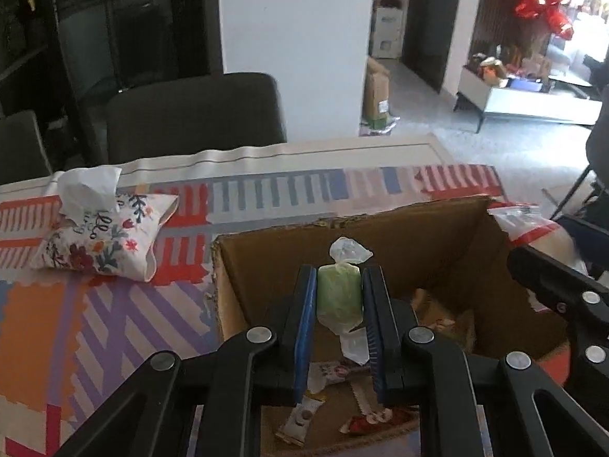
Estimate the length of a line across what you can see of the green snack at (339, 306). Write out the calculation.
Actual size ≈ 2.9 cm
Edge pixels: (339, 262), (339, 335)
Size in the image = 335 - 262 = 73 px
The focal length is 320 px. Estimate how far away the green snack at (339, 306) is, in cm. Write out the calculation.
Distance from the camera = focal length × actual size / size in the image = 320 × 2.9 / 73 = 12.7 cm
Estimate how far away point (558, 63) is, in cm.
227.5
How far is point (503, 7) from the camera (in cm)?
189.6
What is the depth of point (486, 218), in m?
0.266
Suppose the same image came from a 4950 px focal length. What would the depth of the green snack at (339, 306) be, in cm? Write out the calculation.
Distance from the camera = focal length × actual size / size in the image = 4950 × 2.9 / 73 = 196.6 cm
